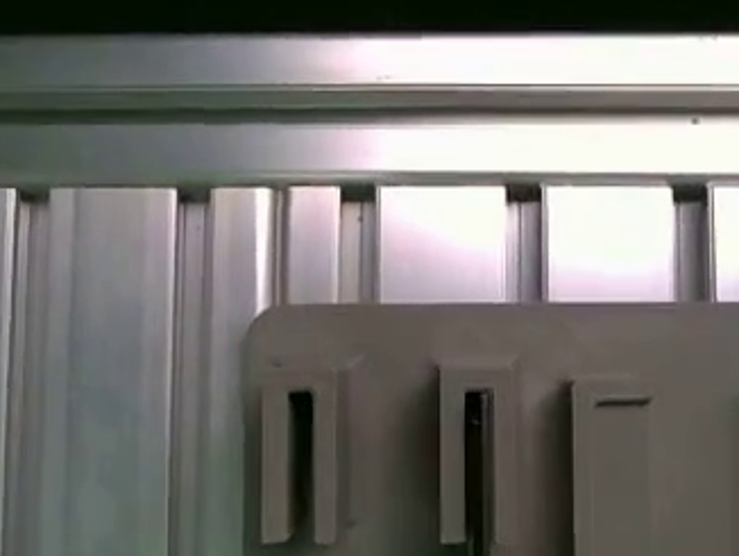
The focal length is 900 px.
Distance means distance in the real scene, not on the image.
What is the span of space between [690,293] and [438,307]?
2.37 inches

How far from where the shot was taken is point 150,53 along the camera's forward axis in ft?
0.712

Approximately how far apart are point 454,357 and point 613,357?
0.036 metres

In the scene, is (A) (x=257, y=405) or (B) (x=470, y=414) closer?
(B) (x=470, y=414)

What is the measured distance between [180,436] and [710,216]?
0.135 m

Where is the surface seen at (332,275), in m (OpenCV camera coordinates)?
(-0.008, 0.000, 0.212)

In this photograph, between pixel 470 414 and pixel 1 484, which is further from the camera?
pixel 1 484

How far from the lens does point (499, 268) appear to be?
0.687 ft

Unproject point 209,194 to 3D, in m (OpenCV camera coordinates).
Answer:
(-0.038, -0.020, 0.216)

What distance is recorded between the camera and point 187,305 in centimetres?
21.4

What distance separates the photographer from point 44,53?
0.218 meters

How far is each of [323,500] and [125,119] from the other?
0.103 metres

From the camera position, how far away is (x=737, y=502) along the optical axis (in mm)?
196

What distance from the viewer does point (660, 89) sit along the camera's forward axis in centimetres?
20.9

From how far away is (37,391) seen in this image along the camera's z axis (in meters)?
0.214

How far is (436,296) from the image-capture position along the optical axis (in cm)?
21.0

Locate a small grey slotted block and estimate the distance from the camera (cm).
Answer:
[449, 486], 18.1 cm
